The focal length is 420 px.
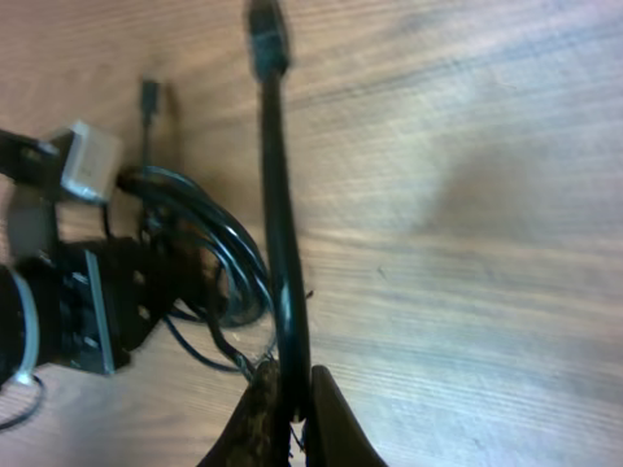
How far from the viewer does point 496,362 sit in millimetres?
244

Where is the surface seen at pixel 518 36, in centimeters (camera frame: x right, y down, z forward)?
(10.4, -9.9, 21.0)

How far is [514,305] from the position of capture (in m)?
0.235

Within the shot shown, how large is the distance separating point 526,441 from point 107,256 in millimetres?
259

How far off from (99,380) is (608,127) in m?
0.422

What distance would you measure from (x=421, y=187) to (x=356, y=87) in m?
0.069

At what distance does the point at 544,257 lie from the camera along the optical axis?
0.225 m

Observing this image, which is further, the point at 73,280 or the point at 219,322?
the point at 219,322

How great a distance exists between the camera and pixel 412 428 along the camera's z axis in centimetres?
27.2

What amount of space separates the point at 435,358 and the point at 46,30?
1.236 feet

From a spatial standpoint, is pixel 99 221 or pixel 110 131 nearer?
pixel 110 131

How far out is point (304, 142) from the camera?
0.263 meters

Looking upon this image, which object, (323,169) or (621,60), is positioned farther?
(323,169)

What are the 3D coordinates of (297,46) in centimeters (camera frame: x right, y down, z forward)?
(-0.8, -11.3, 25.3)

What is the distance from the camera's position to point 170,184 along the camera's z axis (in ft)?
0.923

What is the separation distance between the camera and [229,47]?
270 millimetres

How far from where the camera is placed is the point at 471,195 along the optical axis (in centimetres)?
23.3

